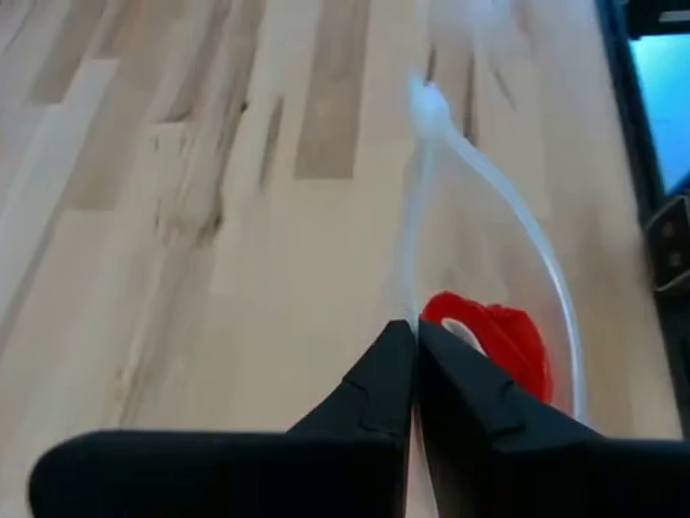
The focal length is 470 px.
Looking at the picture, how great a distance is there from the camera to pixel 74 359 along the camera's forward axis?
0.985 ft

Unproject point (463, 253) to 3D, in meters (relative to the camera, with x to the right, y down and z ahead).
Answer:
(0.072, -0.003, 0.281)

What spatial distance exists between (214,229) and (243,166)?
5.6 centimetres

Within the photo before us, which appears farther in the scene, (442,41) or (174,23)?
(174,23)

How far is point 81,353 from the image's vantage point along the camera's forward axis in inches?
11.86

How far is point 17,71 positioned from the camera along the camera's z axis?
1.445 feet

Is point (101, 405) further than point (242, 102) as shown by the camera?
No

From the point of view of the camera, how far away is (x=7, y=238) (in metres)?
0.352

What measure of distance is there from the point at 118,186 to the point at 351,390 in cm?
34.7

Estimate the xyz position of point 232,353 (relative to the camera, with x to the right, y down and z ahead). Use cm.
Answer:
(-6.9, 5.8, 28.7)

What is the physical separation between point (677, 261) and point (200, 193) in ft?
1.000

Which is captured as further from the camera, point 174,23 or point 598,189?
point 174,23

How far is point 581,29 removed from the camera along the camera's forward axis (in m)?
0.364

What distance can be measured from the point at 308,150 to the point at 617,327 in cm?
23.6

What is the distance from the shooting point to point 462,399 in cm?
6.7

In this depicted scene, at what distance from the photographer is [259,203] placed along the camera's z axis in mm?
334

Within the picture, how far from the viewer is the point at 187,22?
1.438 feet

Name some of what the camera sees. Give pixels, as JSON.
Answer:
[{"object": "roll", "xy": [490, 338]}, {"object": "crinkly clear plastic bag", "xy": [526, 272]}]
